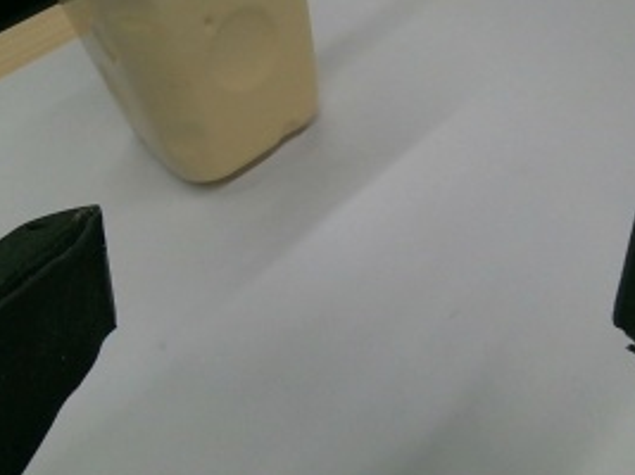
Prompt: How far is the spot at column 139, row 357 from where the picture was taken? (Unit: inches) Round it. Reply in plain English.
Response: The spot at column 139, row 357 lies at roughly 8 in from the camera.

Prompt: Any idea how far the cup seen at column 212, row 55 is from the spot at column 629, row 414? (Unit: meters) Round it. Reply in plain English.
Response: The spot at column 629, row 414 lies at a distance from the cup seen at column 212, row 55 of about 0.19 m.

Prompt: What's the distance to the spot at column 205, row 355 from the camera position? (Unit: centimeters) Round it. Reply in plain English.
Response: The spot at column 205, row 355 is at a depth of 19 cm.

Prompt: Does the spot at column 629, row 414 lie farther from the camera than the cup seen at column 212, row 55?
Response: No.

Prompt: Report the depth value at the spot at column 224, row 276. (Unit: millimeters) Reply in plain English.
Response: Seen from the camera, the spot at column 224, row 276 lies at a depth of 213 mm.

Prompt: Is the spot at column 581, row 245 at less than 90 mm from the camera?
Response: No.

